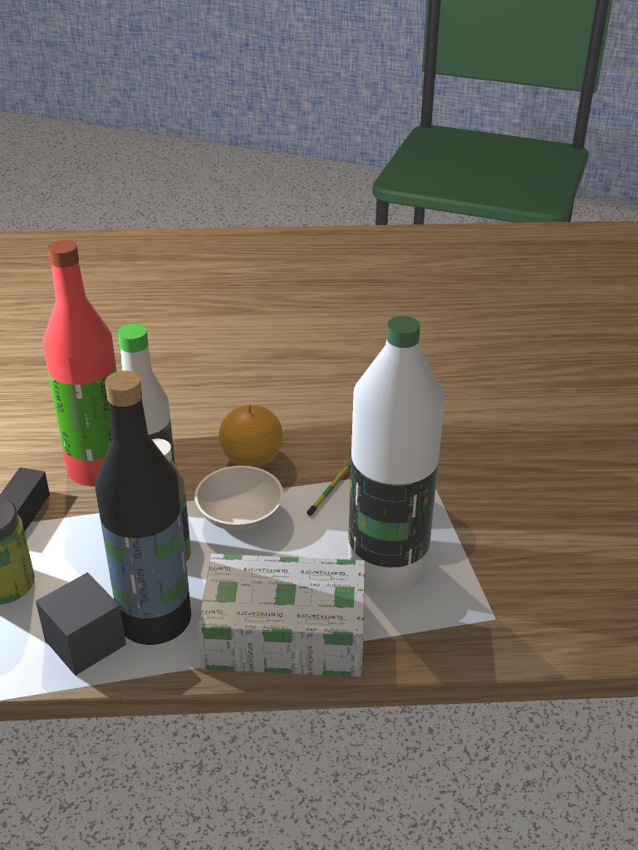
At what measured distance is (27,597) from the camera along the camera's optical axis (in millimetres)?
1079

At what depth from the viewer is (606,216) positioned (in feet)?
10.497

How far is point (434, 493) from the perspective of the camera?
1.035 meters

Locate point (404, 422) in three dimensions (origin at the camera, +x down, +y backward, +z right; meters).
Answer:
(-0.002, -0.945, 0.079)

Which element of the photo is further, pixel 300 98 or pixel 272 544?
pixel 300 98

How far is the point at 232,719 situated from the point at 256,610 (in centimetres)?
79.0

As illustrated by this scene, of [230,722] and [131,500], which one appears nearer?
[131,500]

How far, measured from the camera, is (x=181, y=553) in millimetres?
989

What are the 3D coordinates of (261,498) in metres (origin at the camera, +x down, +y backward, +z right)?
(0.086, -1.195, -0.068)

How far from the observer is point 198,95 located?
3549 mm

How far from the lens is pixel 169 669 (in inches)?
39.58

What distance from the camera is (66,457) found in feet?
3.975

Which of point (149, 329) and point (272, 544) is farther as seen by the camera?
point (149, 329)

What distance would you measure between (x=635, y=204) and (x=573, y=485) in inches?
90.06

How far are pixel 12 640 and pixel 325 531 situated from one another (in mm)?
357

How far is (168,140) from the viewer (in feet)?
11.979

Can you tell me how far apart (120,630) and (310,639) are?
194mm
